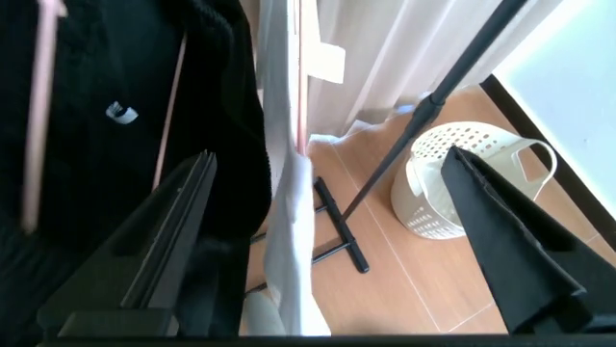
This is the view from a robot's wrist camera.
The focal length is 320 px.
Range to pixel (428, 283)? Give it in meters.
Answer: The camera is 1.131 m from pixel (428, 283).
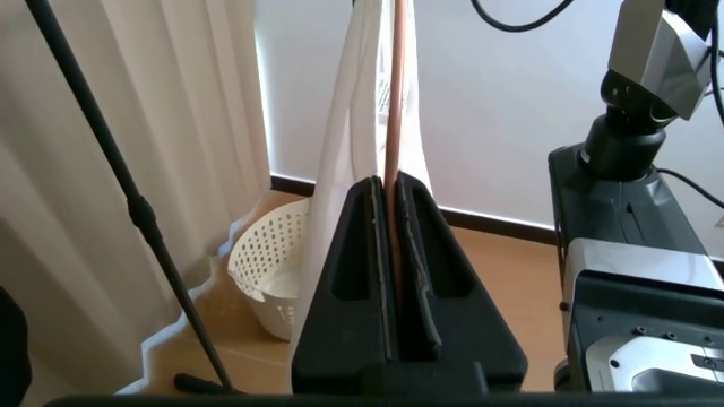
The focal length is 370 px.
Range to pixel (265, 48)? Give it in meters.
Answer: The camera is 1.380 m from pixel (265, 48).
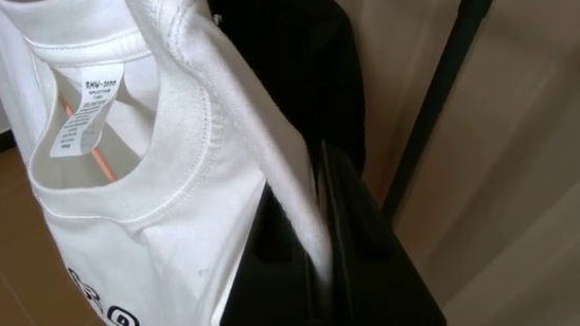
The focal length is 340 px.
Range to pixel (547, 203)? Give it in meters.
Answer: The camera is 0.631 m from pixel (547, 203).
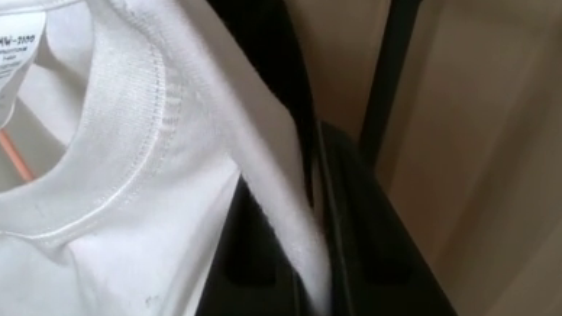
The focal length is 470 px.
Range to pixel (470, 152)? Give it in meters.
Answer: The camera is 0.694 m from pixel (470, 152).
